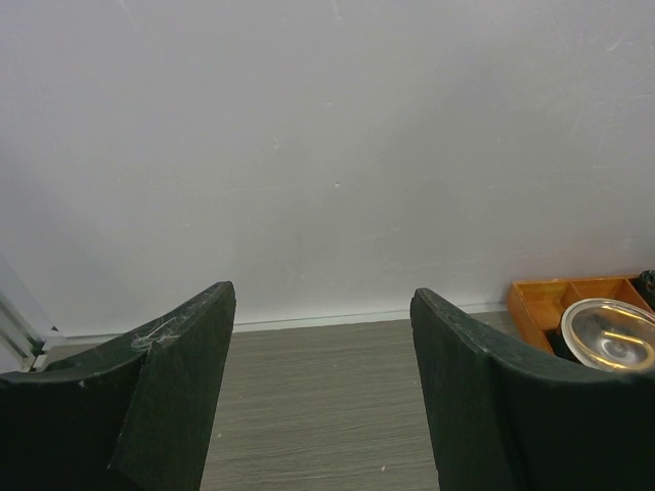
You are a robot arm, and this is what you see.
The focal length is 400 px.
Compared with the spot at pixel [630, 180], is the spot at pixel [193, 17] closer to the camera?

Yes.

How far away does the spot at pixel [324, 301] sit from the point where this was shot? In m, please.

About 0.613 metres from the camera.

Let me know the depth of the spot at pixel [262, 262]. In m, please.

The spot at pixel [262, 262] sits about 0.551 metres away.

